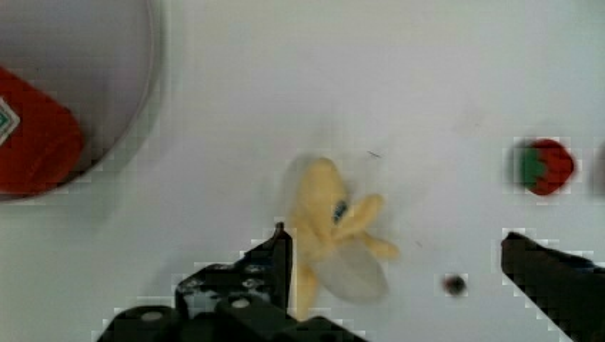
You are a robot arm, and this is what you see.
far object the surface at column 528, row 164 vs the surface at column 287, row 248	the surface at column 528, row 164
